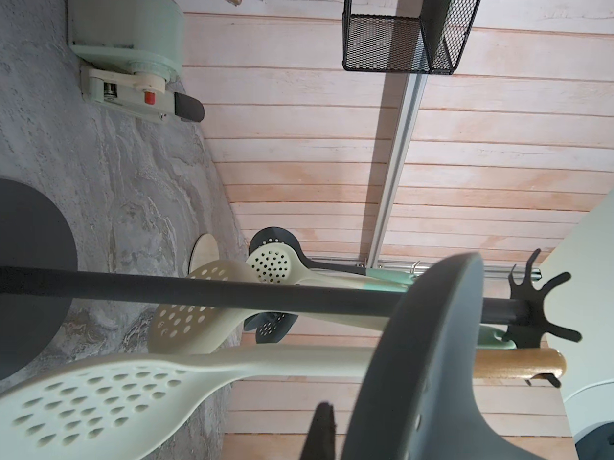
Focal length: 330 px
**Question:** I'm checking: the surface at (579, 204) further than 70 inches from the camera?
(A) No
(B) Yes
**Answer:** (A) No

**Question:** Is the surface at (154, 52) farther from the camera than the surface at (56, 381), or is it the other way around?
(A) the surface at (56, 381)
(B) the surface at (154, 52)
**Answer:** (B) the surface at (154, 52)

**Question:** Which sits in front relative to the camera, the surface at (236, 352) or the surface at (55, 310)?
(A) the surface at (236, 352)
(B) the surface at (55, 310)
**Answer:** (A) the surface at (236, 352)

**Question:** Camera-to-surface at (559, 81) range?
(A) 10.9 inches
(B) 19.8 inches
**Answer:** (B) 19.8 inches

